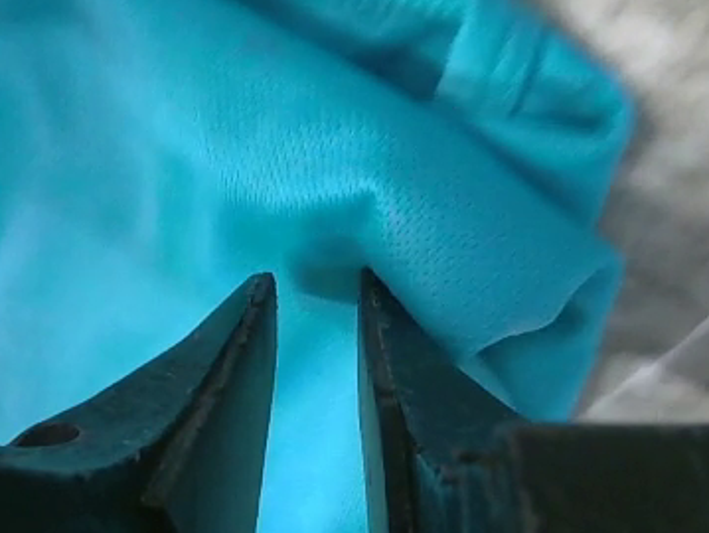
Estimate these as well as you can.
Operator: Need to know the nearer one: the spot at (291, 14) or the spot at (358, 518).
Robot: spot at (291, 14)
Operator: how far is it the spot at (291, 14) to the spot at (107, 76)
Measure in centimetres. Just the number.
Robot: 4.5
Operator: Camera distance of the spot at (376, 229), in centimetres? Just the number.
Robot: 13.6
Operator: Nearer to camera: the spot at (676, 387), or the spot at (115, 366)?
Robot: spot at (676, 387)
